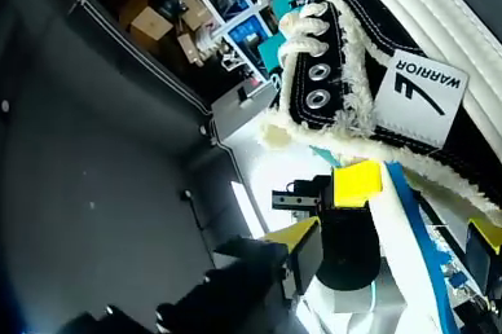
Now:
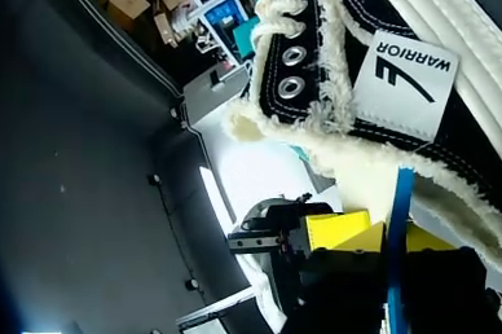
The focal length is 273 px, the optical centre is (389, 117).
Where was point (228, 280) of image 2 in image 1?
hidden
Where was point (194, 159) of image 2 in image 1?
[226, 175]
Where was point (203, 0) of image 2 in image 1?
[226, 19]
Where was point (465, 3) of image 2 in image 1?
[469, 20]
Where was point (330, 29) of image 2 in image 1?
[352, 49]
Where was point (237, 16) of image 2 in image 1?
[261, 32]
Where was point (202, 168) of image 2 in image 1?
[234, 183]
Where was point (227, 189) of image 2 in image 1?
[259, 203]
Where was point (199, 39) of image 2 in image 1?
[225, 57]
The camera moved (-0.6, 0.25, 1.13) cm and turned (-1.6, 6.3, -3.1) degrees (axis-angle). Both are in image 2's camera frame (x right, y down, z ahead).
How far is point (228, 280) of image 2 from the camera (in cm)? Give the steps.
In image 1: hidden, so can't triangulate
Estimated depth ≈ 260.5 cm
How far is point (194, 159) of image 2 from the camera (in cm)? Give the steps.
In image 1: (226, 175)
Lens distortion: too large to triangulate
Estimated depth ≈ 305.1 cm
